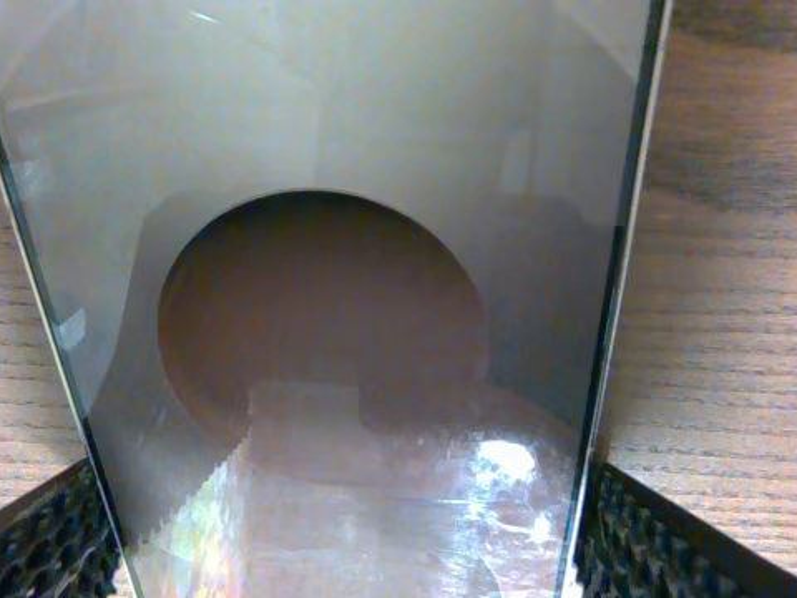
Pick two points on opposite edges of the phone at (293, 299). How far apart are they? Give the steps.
Physical size ≈ 8.5 cm
Opposite edges: (39, 299), (616, 299)
Size in the image = 616 − 39 = 577 px
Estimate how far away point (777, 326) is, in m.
0.080
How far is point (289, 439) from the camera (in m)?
0.087
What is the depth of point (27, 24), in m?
0.064
